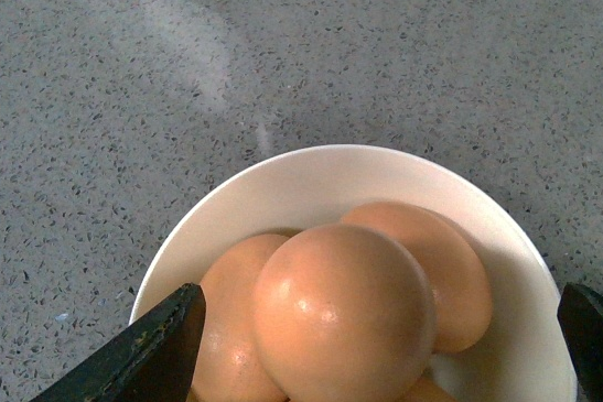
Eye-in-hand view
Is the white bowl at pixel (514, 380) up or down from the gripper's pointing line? down
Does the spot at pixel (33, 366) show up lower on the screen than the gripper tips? yes
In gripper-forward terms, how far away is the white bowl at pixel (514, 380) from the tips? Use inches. about 0.3 in
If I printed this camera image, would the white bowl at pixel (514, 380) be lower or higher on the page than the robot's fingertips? lower
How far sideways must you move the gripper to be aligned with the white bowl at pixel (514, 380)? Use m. 0.043 m right
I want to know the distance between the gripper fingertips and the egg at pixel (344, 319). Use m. about 0.013 m
